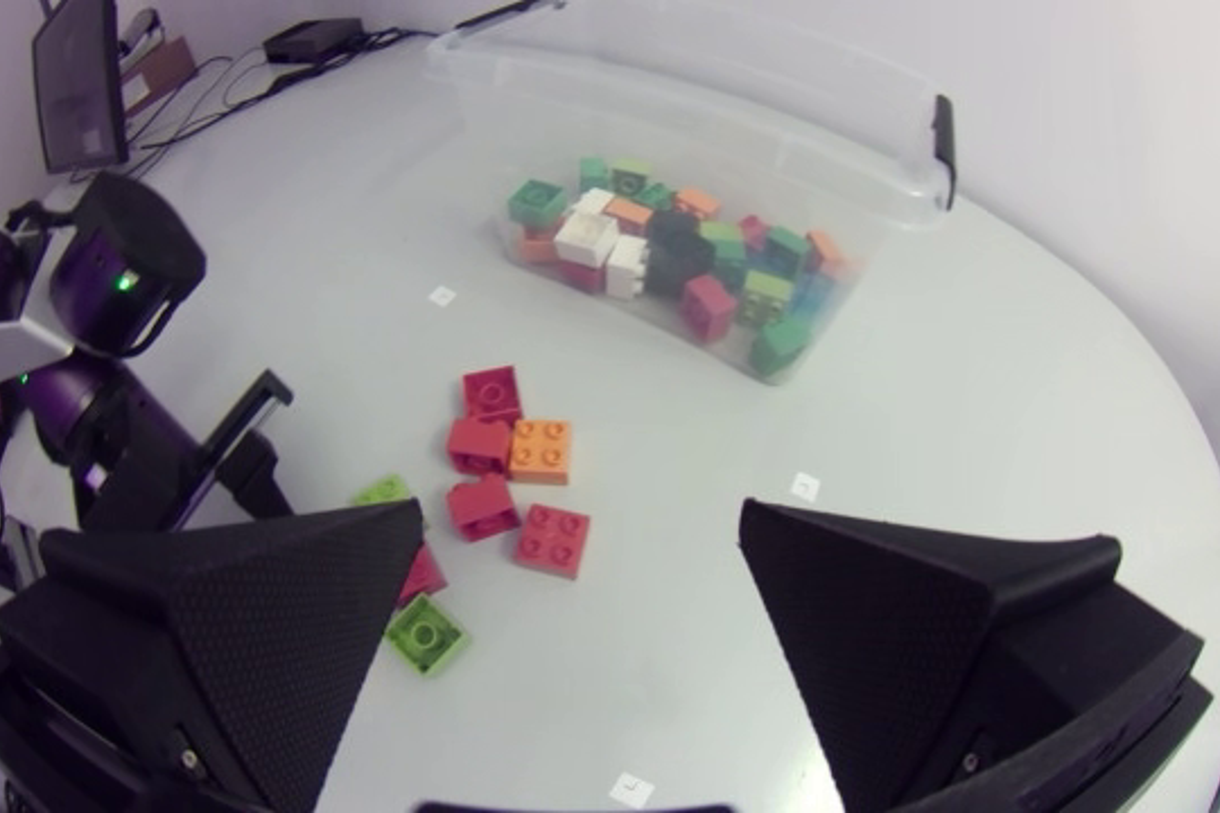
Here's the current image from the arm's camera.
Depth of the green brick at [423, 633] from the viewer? 22.5 centimetres
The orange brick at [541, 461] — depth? 27.3 centimetres
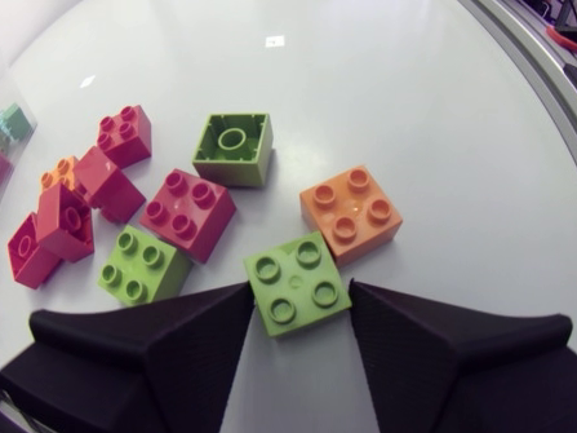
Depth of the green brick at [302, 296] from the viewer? 10.6 centimetres
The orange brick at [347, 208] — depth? 11.6 centimetres
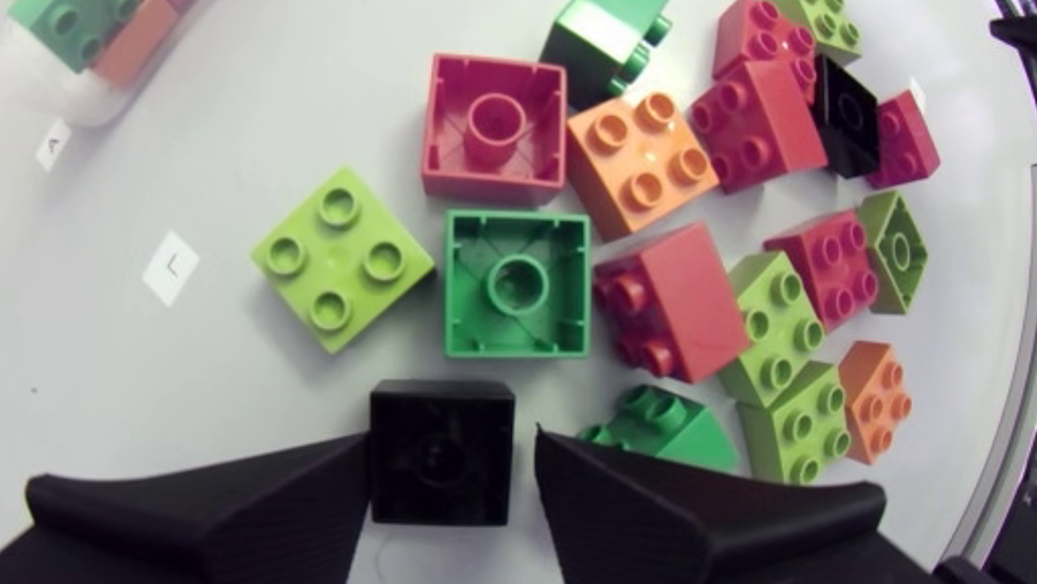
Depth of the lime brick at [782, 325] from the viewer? 10.2 centimetres
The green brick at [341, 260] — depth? 9.9 centimetres
